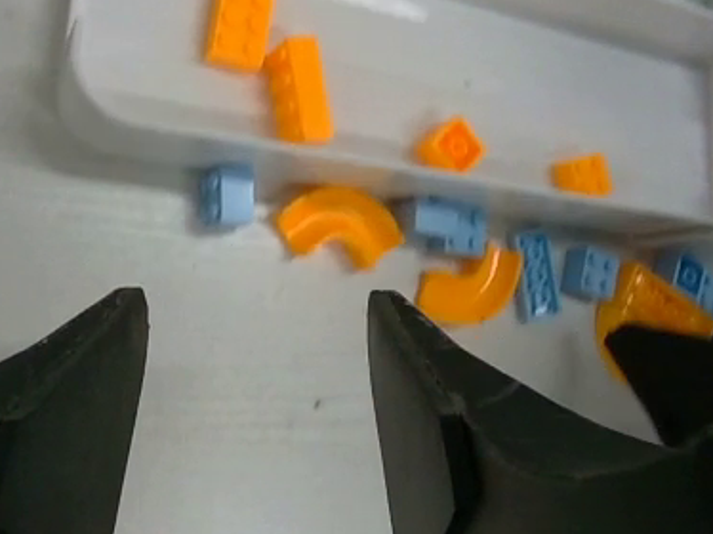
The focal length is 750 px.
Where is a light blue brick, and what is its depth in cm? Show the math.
Location: (590, 269)
Endpoints: (563, 269), (617, 278)
Size in the image = √((617 - 563)² + (278 - 269)²) = 55 px
Real size ≈ 2.1 cm
Distance = focal length · real size / size in the image = 750 · 2.1 / 55 = 28.6 cm
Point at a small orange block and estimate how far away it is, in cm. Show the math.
Location: (243, 12)
Endpoints: (215, 9), (271, 19)
Size in the image = √((271 - 215)² + (19 - 9)²) = 57 px
Real size ≈ 1.7 cm
Distance = focal length · real size / size in the image = 750 · 1.7 / 57 = 22.4 cm
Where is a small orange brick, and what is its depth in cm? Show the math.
Location: (586, 174)
Endpoints: (551, 175), (611, 175)
Size in the image = 611 - 551 = 60 px
Real size ≈ 2.1 cm
Distance = focal length · real size / size in the image = 750 · 2.1 / 60 = 26.2 cm
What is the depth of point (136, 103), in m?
0.217
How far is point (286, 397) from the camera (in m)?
0.226
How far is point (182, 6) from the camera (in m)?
0.225
